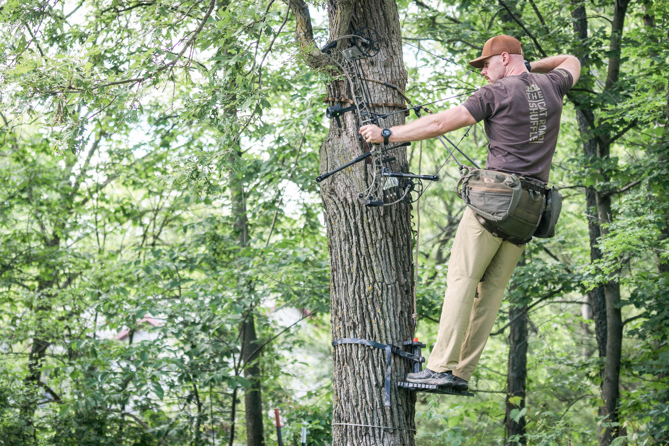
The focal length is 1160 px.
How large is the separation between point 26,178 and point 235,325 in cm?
381

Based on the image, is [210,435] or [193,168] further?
[210,435]

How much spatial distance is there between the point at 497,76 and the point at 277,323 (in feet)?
32.9

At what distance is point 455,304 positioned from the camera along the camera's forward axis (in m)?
6.31

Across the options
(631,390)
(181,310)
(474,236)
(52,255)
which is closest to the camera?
(474,236)

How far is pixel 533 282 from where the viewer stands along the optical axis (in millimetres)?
13687

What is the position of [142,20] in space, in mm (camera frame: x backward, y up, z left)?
(-8227, 1435, 1362)

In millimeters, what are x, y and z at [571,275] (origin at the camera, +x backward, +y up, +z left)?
(-13672, -622, -2794)

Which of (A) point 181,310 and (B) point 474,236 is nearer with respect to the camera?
(B) point 474,236

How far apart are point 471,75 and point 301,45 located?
25.6 ft

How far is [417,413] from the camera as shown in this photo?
1248cm

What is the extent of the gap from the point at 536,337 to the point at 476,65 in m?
18.3

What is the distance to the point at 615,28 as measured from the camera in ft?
45.1

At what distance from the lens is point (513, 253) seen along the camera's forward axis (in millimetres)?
6652

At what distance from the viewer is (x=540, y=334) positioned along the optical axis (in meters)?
21.0

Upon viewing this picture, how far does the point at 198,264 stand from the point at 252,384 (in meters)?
1.99

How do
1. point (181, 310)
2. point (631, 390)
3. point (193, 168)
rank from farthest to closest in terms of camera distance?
1. point (631, 390)
2. point (181, 310)
3. point (193, 168)

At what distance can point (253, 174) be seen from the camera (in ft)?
52.4

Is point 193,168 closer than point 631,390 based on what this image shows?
Yes

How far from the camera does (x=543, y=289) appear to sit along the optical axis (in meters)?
14.3

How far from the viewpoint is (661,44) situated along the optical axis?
12687mm

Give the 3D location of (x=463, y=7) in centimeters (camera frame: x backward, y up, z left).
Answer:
(-1380, 256, -154)

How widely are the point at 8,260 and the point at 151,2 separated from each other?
6.24 meters
